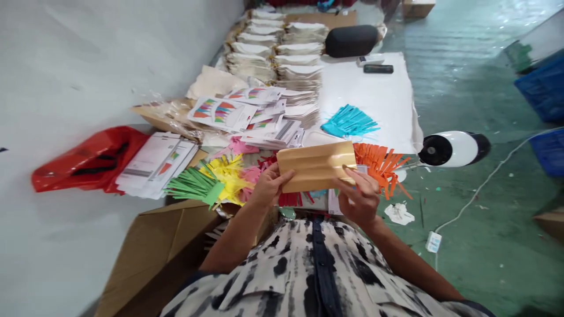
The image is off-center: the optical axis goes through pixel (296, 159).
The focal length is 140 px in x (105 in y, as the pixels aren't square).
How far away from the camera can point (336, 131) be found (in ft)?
2.143

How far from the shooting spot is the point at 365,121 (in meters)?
0.681

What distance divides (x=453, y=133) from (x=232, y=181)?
1.208m

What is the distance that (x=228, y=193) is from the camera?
1.882ft

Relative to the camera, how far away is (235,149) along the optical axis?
0.656 metres

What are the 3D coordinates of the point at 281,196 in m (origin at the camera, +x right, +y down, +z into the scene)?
(-0.062, 0.206, 0.584)

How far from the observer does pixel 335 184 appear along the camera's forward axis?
0.294 meters

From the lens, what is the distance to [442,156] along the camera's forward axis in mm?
713

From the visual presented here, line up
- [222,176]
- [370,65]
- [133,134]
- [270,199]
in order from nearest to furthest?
[270,199], [222,176], [133,134], [370,65]

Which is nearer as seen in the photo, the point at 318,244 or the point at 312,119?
the point at 318,244

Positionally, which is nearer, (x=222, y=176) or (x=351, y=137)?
(x=222, y=176)

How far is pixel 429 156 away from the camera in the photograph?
0.791 meters

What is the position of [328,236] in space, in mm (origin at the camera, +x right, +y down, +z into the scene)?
(88, 278, 374)

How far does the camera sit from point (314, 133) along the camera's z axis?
63.2cm

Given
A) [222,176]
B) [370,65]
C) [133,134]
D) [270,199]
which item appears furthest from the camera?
[370,65]

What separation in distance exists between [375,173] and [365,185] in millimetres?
376

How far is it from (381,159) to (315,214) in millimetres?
427

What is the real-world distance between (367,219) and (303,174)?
178 mm

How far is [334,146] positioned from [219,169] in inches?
21.32

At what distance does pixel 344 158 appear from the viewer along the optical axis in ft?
0.987

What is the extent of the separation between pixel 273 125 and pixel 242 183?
1.110ft

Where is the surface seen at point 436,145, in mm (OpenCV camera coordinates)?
(746, -95, 737)
